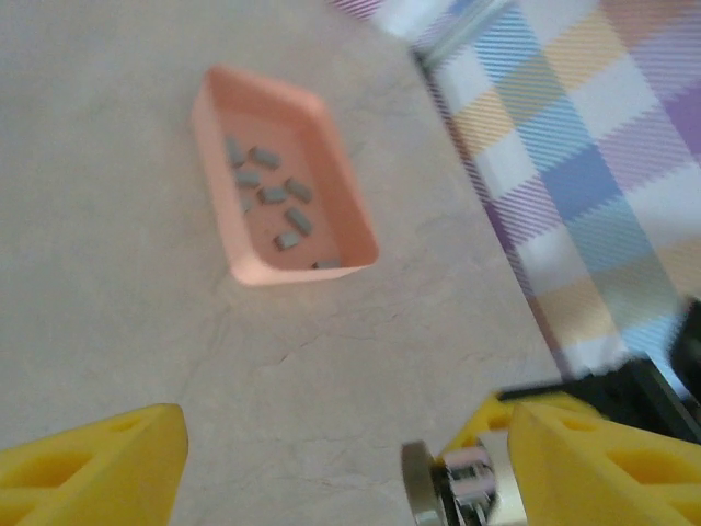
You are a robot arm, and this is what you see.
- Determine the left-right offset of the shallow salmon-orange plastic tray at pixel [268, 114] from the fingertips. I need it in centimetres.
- 7.1 centimetres left
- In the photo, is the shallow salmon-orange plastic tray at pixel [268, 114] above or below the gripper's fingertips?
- Above
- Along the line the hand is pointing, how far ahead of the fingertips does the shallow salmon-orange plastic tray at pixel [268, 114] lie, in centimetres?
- Roughly 36.1 centimetres
